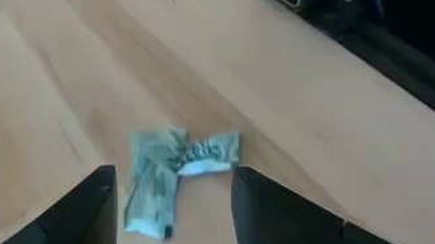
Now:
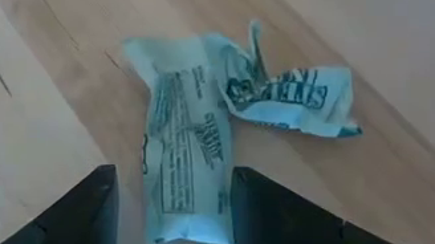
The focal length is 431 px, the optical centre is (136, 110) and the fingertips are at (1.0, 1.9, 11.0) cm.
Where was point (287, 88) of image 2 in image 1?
[198, 152]
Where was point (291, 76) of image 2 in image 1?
[195, 146]
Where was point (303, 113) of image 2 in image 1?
[210, 162]
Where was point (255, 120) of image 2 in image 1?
[188, 168]
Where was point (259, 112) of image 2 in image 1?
[187, 169]
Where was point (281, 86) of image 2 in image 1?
[194, 152]
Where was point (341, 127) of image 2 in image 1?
[231, 163]
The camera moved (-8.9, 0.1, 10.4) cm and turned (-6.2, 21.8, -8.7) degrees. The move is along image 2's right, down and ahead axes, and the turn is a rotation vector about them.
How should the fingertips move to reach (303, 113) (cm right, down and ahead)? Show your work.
In image 1: (210, 162)
Lens distortion: small
With the camera's turn undone = (210, 162) rotated by (6.2, -21.8, 8.7) degrees = (39, 113)
Shift in x = 39 - 303 = -264 px
Pixels from centre = 39 - 136 = -97 px
Depth = (focal length × move right - pixels from centre × move ahead) / shift = (431 × (-8.9) - (-97) × 10.4) / (-264) = (-3835.9 - (-1008.8)) / (-264) = -2827.1 / (-264) = 10.7 cm
Right of the camera = (x - centre x) × depth / focal length = (303 - 136) × 10.7 / 431 = 4.1 cm
Down from the camera = (y - centre y) × depth / focal length = (113 - 110) × 10.7 / 431 = 0.1 cm
From the fingertips = (right, down, depth) - fingertips = (4.1, 0.1, 10.7) - (1.0, 1.9, 11.0) = (3.1, -1.8, -0.3) cm
Between the fingers? maybe
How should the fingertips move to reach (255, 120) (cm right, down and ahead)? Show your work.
In image 1: (188, 168)
Lens distortion: small
With the camera's turn undone = (188, 168) rotated by (6.2, -21.8, 8.7) degrees = (16, 116)
Shift in x = 16 - 255 = -239 px
Pixels from centre = 16 - 136 = -120 px
Depth = (focal length × move right - pixels from centre × move ahead) / shift = (431 × (-8.9) - (-120) × 10.4) / (-239) = (-3835.9 - (-1248)) / (-239) = -2587.9 / (-239) = 10.8 cm
Right of the camera = (x - centre x) × depth / focal length = (255 - 136) × 10.8 / 431 = 3.0 cm
Down from the camera = (y - centre y) × depth / focal length = (120 - 110) × 10.8 / 431 = 0.3 cm
From the fingertips = (right, down, depth) - fingertips = (3.0, 0.3, 10.8) - (1.0, 1.9, 11.0) = (2.0, -1.6, -0.2) cm
Between the fingers? maybe
